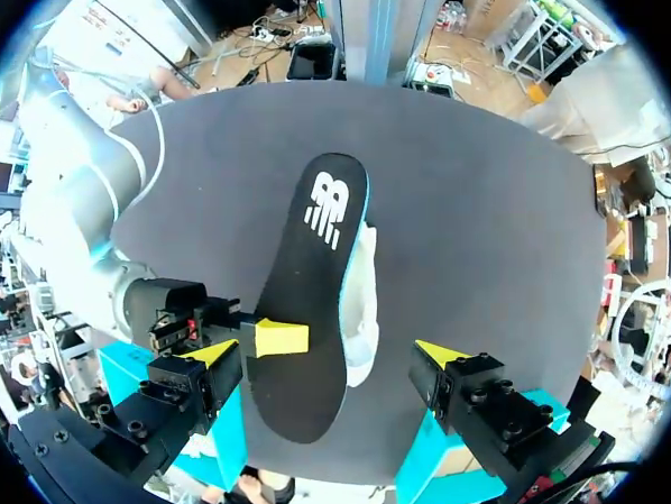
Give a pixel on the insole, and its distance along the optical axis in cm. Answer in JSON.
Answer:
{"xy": [312, 272], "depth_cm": 17.6}

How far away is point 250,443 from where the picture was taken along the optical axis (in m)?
0.43

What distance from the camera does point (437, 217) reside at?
39.6 cm

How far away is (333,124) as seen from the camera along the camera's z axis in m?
0.41

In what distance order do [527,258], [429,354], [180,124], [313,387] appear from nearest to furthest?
1. [429,354]
2. [313,387]
3. [527,258]
4. [180,124]

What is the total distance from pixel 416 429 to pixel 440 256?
387 mm

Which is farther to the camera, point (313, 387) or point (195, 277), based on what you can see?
point (195, 277)

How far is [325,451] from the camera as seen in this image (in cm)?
41.4

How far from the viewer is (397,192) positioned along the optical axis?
400 mm

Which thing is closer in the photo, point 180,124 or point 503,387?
point 503,387

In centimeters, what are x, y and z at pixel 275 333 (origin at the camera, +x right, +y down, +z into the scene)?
(-4.2, 5.8, 15.8)

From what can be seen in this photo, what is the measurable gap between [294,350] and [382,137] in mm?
388

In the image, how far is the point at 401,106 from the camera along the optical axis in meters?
0.40

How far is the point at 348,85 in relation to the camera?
401 mm

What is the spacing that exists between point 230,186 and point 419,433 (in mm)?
660

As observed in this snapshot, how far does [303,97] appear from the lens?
1.337 ft

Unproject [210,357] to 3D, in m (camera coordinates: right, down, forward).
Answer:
(-0.050, 0.042, 0.079)

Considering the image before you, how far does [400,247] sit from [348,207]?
250mm
